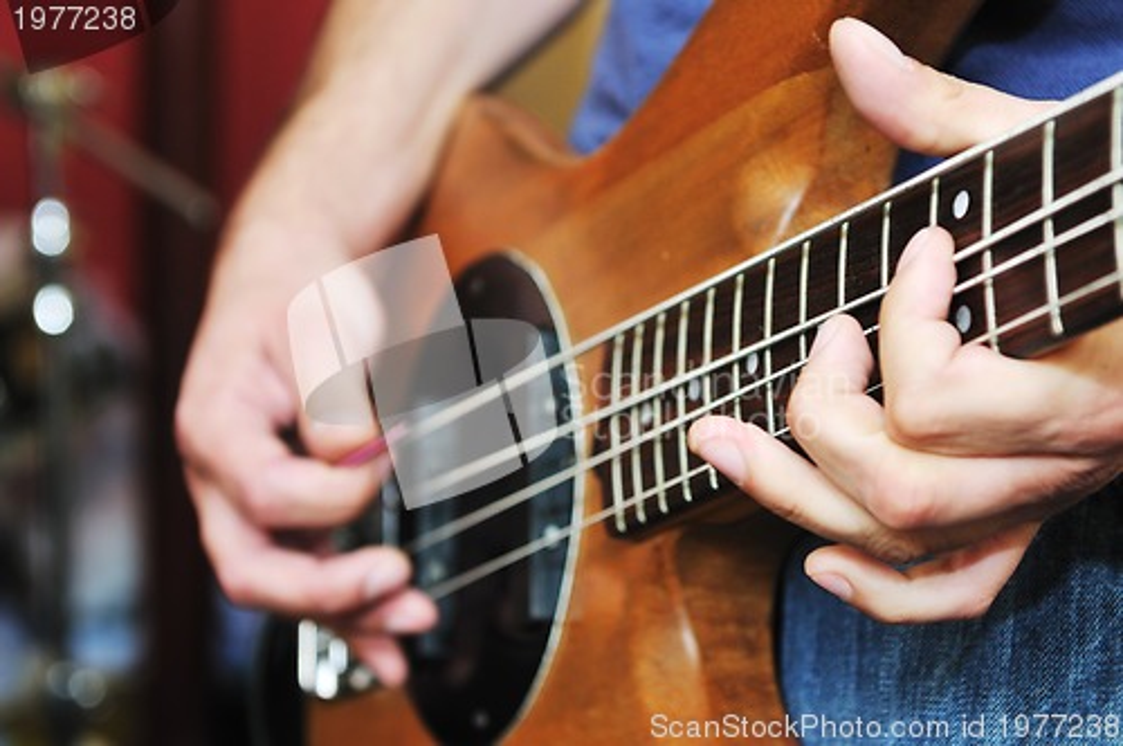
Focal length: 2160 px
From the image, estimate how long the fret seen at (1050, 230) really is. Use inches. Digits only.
2.2
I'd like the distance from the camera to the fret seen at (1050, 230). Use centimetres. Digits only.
55.9
